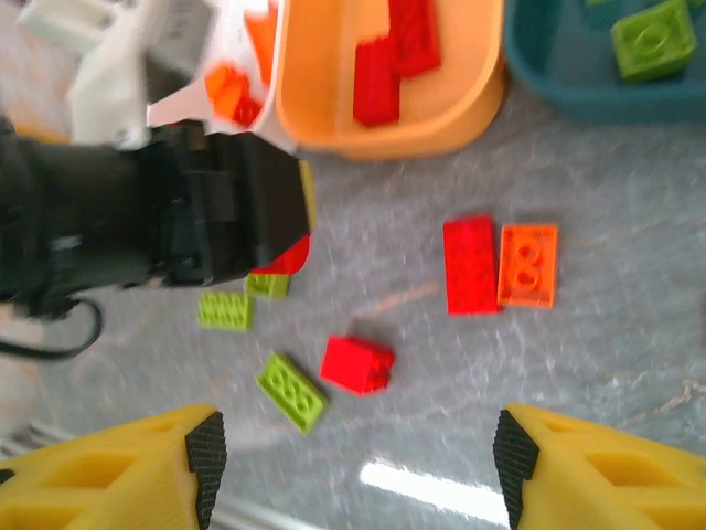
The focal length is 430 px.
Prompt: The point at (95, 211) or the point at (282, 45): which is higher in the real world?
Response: The point at (95, 211) is higher.

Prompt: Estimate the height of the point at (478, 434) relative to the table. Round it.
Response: Its height is 0 cm.

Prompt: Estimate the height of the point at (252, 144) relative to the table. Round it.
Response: It's 16 cm up.

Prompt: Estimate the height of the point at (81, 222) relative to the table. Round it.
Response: Its height is 22 cm.

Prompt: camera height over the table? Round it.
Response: It's 29 cm up.

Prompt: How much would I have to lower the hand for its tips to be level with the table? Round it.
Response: I'd estimate 21 cm.

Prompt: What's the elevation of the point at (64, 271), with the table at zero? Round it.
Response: It's 22 cm up.

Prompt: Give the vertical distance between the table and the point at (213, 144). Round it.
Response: It's 18 cm up.

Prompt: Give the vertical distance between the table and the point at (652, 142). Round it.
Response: It's 0 cm up.

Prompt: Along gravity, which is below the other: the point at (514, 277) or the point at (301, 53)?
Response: It's the point at (514, 277).

